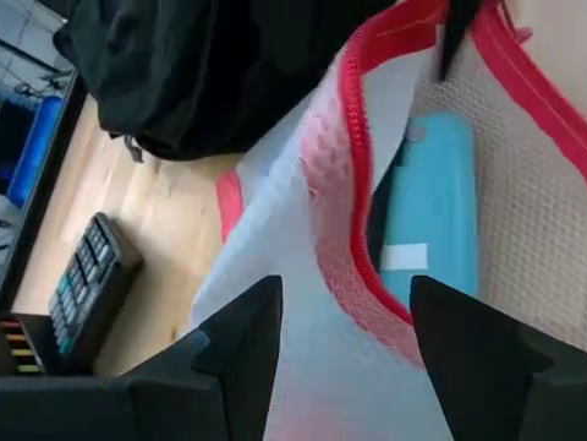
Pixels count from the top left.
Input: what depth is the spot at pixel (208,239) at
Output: 321 millimetres
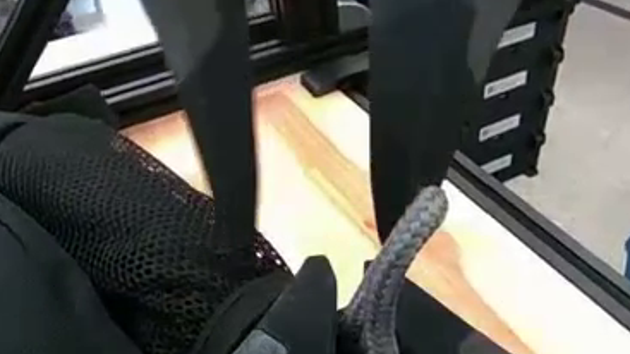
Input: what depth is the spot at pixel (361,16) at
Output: 428 millimetres
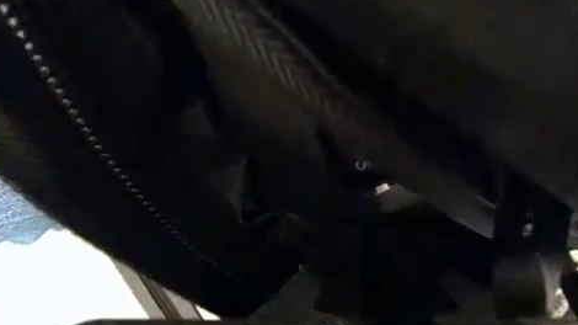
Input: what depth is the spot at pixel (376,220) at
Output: 100 millimetres
